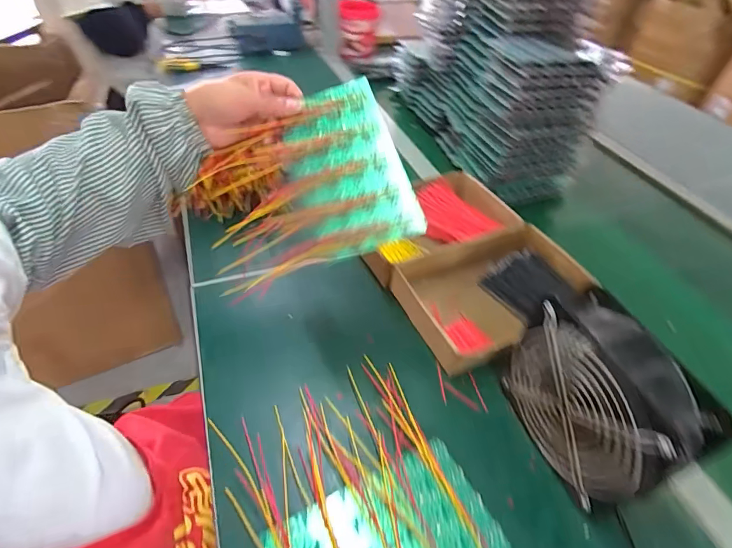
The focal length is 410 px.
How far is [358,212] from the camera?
1.342 ft

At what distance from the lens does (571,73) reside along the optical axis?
0.583m

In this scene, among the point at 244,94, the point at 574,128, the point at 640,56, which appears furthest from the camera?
the point at 640,56

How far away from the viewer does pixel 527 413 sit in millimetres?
411

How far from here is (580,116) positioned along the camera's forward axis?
62.2cm

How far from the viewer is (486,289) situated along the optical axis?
55.9 centimetres

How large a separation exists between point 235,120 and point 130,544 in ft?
1.191

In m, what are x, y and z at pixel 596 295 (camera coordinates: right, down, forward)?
(0.204, 0.019, 0.365)

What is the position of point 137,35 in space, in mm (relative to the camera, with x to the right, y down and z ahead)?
(-714, -744, 1288)

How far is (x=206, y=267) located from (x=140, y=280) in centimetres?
73.7

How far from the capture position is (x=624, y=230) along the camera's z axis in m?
0.677

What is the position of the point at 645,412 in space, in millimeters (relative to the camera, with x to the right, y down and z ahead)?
(196, 97, 289)

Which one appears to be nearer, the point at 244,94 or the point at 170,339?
the point at 244,94

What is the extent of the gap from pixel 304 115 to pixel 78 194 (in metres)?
0.222

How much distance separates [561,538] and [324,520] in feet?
0.675

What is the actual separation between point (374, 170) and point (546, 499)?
35.3 cm

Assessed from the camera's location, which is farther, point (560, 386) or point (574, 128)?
point (574, 128)

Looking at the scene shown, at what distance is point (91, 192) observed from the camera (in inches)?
14.81

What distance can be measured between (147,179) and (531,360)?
40.8cm

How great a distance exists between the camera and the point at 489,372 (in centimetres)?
46.5

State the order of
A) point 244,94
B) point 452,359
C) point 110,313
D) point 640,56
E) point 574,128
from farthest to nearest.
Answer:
1. point 640,56
2. point 110,313
3. point 574,128
4. point 452,359
5. point 244,94

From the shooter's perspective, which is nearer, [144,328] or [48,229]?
[48,229]

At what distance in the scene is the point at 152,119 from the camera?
38.8 cm
